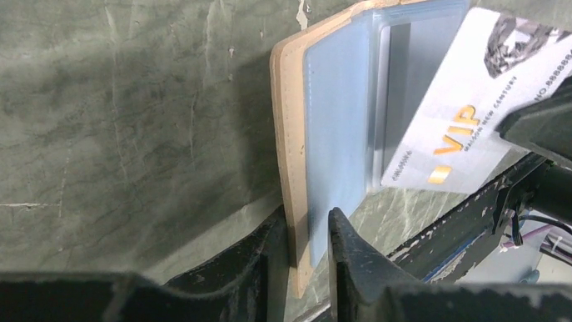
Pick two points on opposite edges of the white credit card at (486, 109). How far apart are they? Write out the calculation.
Real size: about 8.5 cm
Edge pixels: (444, 190), (532, 21)
Size in the image = sqrt((532 - 444)^2 + (190 - 21)^2) = 191 px
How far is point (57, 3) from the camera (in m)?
0.09
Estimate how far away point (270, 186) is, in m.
0.16
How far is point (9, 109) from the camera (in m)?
0.09
